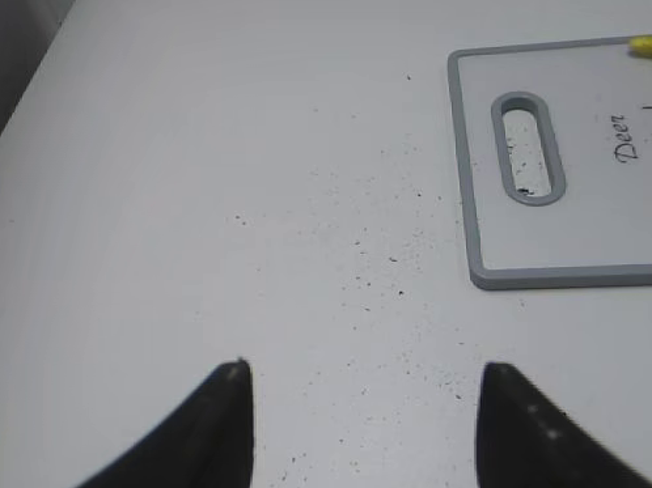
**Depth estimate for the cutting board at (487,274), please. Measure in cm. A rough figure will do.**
Roughly 38 centimeters from the viewpoint.

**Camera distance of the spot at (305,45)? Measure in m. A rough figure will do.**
Roughly 0.56 meters.

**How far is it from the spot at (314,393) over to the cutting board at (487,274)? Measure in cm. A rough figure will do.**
Roughly 12 centimeters.

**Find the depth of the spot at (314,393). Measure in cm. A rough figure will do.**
Looks like 36 centimeters.

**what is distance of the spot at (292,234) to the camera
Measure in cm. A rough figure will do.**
Estimated at 43 centimeters.

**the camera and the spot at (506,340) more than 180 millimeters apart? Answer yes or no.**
Yes

